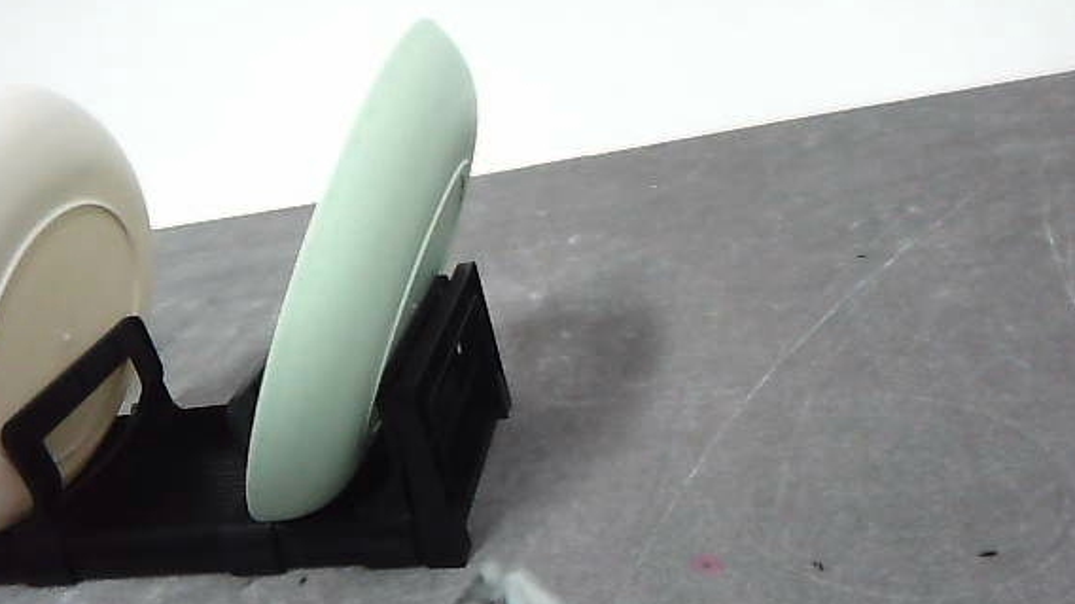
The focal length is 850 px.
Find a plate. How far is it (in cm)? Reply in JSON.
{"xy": [383, 224], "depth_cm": 24.8}
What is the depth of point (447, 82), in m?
0.281
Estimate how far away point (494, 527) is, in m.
0.348
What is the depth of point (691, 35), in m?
0.672
